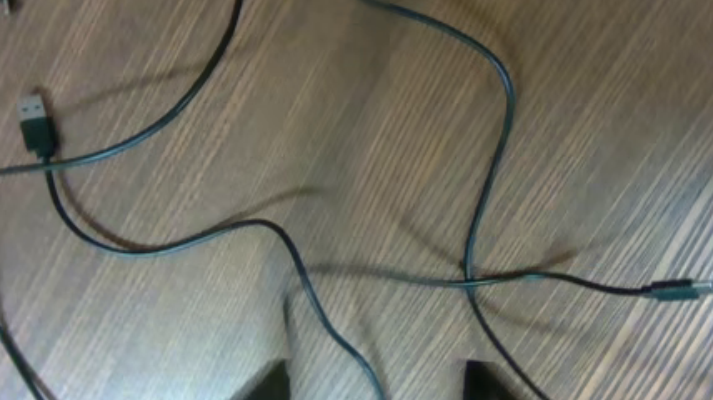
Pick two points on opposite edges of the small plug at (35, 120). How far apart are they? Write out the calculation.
True span ≈ 3.5 cm
Opposite edges: (28, 96), (46, 157)
Span in the image = sqrt((46 - 28)^2 + (157 - 96)^2) = 64 px
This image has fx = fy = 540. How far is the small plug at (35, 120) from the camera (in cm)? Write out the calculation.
Distance from the camera = focal length * true span / span in the image = 540 * 3.5 / 64 = 29.5 cm
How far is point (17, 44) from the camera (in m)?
0.290
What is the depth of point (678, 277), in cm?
26.5
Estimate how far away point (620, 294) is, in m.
0.269
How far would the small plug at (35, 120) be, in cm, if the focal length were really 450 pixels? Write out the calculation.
Distance from the camera = focal length * true span / span in the image = 450 * 3.5 / 64 = 24.6 cm
